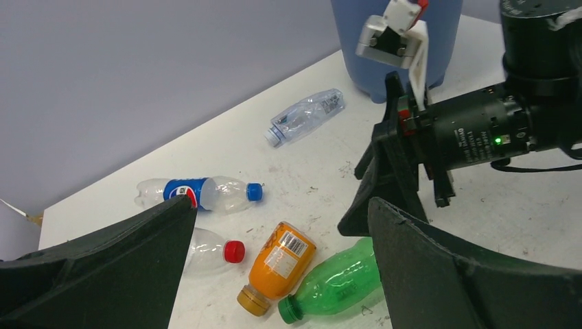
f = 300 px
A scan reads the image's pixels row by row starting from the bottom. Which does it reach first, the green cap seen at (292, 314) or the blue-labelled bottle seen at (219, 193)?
the green cap
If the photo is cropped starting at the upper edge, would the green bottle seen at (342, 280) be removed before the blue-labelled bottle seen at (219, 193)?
no
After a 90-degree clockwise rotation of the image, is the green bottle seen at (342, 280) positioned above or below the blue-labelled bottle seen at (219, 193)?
below
